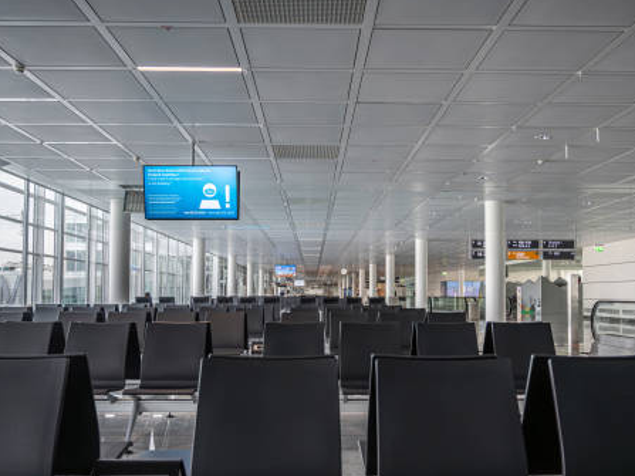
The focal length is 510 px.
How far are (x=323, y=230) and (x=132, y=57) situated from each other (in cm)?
1275

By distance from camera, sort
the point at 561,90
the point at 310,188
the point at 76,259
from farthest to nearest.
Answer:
the point at 76,259 > the point at 310,188 > the point at 561,90

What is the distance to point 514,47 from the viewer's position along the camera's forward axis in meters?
4.38

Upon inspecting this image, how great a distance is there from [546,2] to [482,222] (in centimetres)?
1144

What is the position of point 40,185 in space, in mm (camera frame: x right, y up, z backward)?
(-6200, 1168, -11577)

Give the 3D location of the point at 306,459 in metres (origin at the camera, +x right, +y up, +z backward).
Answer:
(-0.04, -0.77, -1.72)

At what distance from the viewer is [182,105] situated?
5841 millimetres

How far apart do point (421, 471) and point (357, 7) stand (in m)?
3.28

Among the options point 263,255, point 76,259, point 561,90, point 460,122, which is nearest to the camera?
point 561,90

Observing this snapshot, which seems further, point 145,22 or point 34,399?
point 145,22

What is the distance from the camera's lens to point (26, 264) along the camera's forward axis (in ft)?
37.0

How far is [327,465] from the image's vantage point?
172cm

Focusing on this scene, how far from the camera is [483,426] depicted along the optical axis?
5.81 feet

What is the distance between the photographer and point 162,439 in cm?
451

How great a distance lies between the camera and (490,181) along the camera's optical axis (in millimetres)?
9411

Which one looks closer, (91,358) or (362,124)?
(91,358)

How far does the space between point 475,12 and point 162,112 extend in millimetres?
3748

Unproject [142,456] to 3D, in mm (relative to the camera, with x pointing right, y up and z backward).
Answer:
(-741, -930, -2138)

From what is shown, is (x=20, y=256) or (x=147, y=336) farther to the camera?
(x=20, y=256)

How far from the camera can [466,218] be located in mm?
14006

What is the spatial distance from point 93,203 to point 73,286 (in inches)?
90.5

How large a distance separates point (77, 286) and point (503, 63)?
12.5 m

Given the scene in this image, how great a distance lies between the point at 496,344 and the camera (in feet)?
13.7
